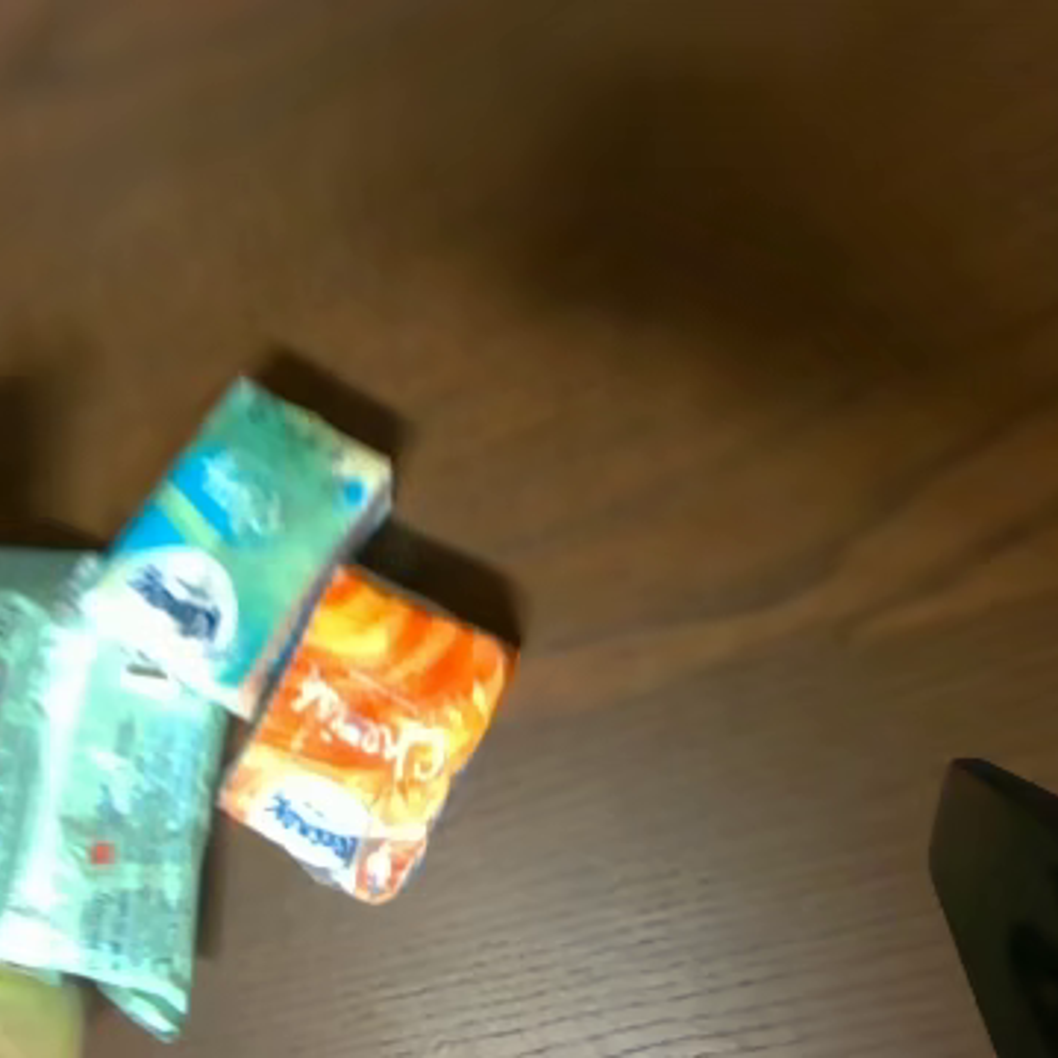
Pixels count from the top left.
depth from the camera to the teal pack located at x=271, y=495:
24 centimetres.
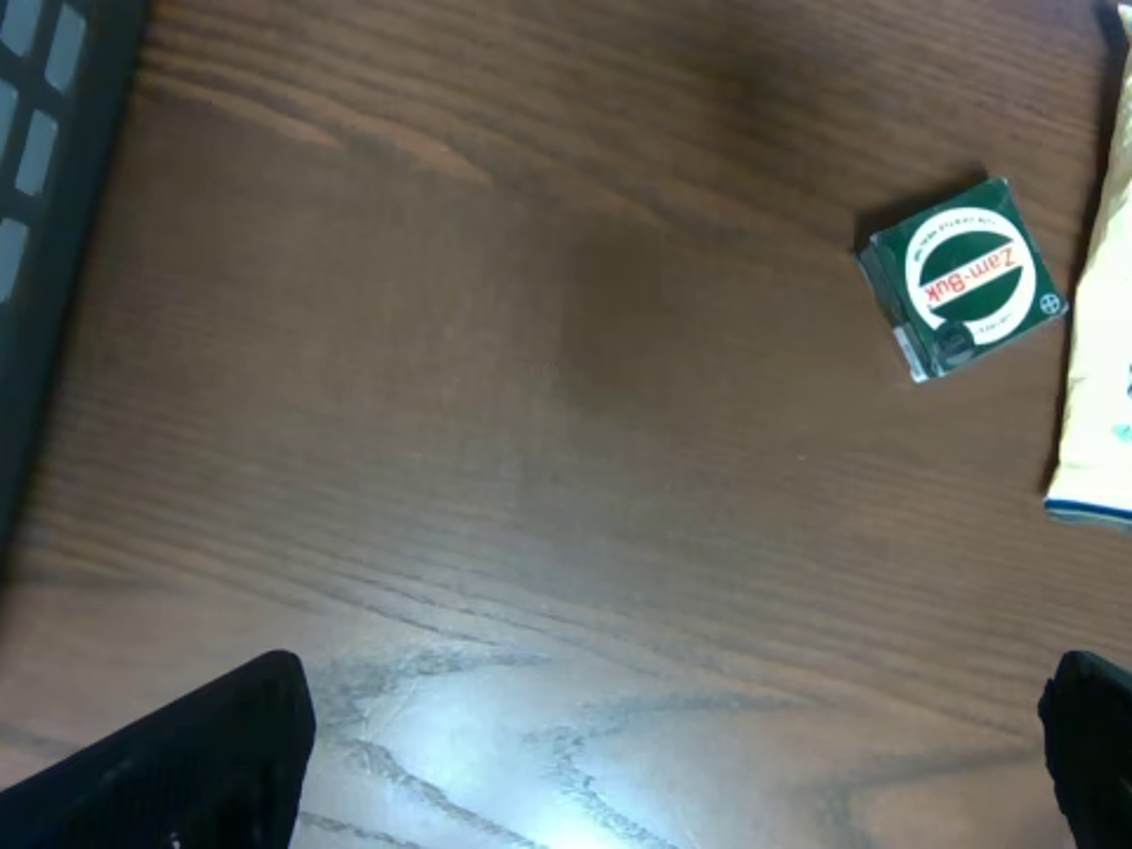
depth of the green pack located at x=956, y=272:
30 centimetres.
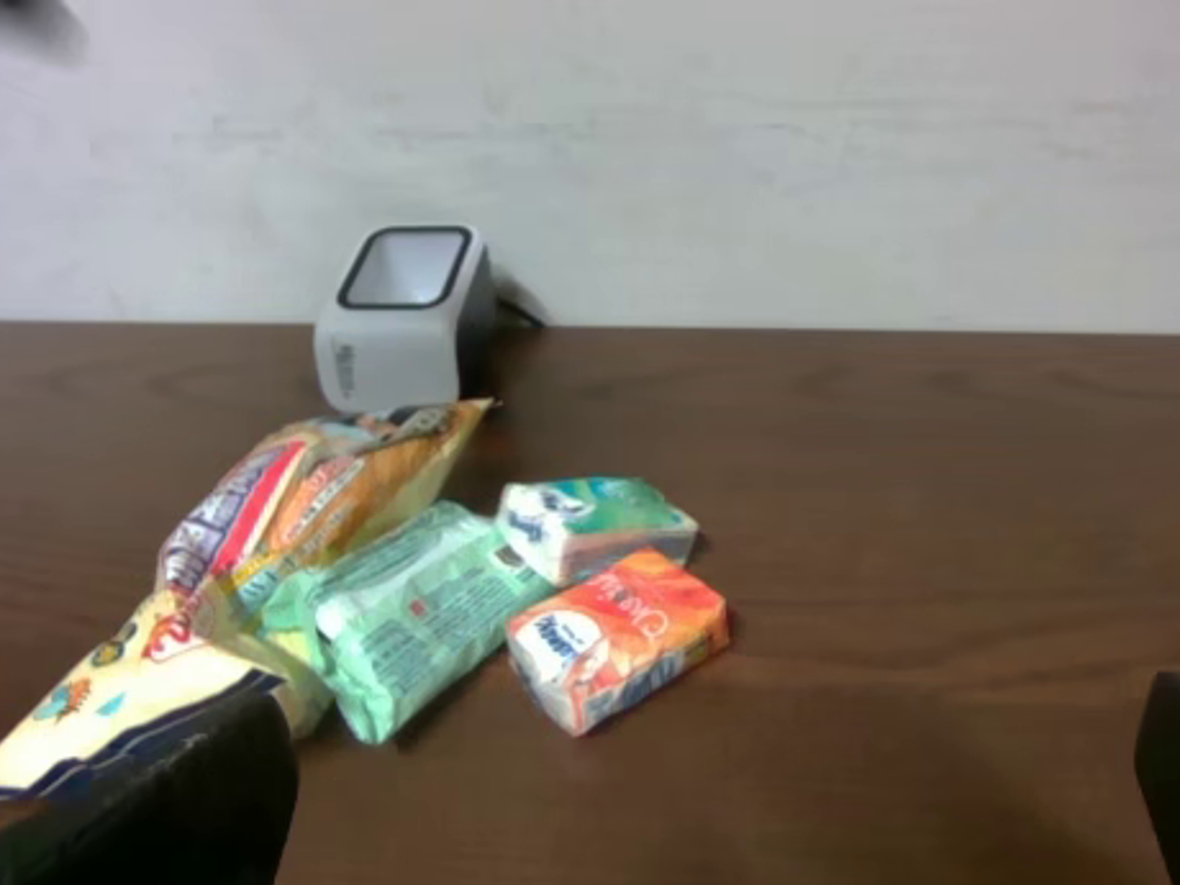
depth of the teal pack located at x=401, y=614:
30 centimetres.
